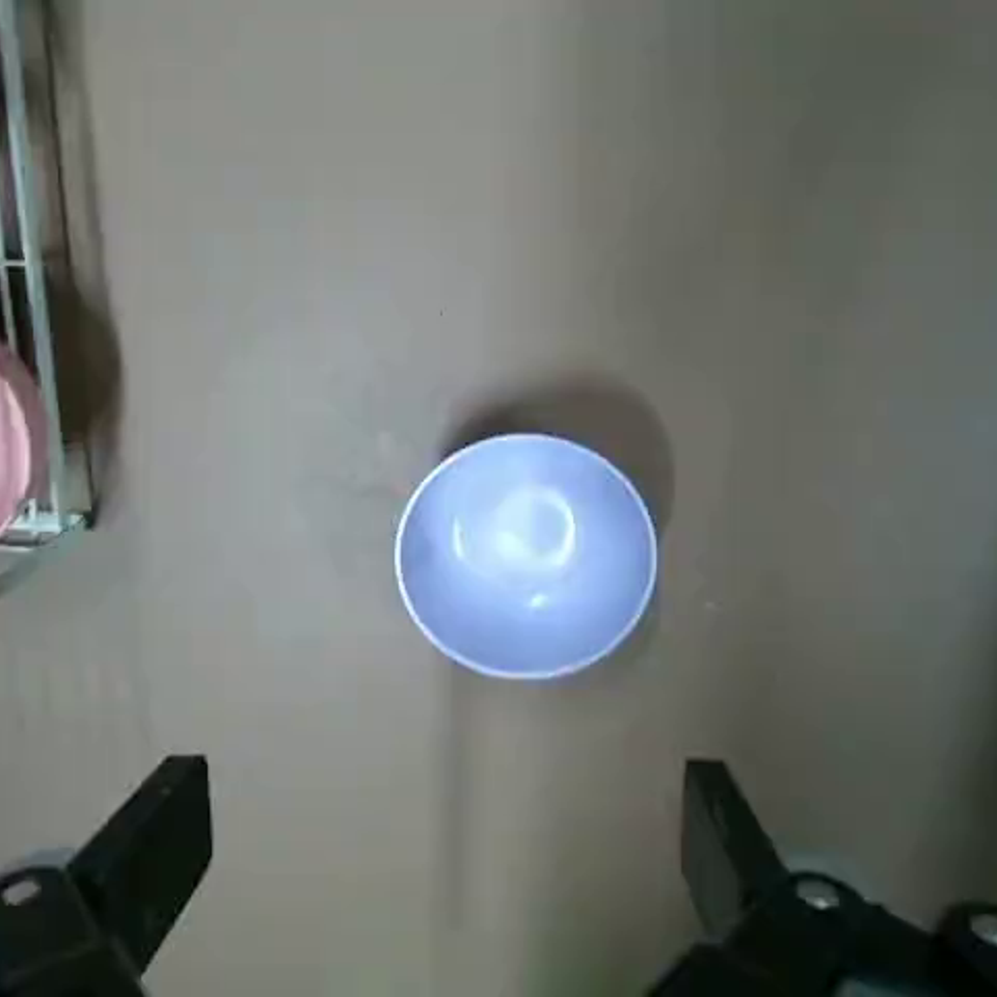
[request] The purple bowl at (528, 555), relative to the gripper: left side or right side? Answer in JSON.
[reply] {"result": "right"}
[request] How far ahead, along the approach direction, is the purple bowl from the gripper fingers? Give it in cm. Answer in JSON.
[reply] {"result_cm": 31.2}
